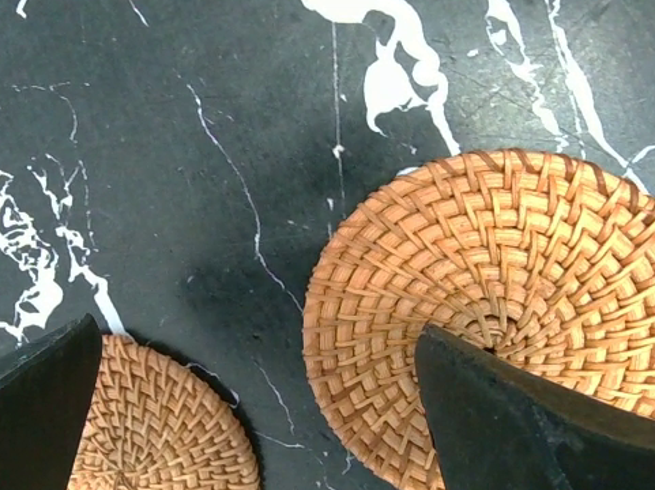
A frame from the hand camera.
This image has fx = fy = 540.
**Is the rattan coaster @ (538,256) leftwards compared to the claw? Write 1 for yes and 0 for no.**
0

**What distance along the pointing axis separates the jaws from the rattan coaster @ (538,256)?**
approx. 1.1 cm

